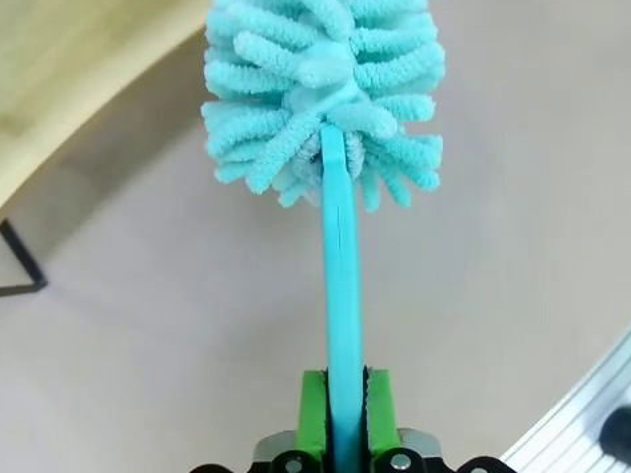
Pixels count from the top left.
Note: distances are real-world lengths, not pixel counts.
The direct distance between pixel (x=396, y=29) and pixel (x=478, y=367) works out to 0.325 meters.
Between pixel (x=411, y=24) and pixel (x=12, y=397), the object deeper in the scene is pixel (x=12, y=397).
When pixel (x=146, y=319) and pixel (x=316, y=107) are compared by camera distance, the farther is pixel (x=146, y=319).
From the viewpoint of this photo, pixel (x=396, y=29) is 0.143 meters away.
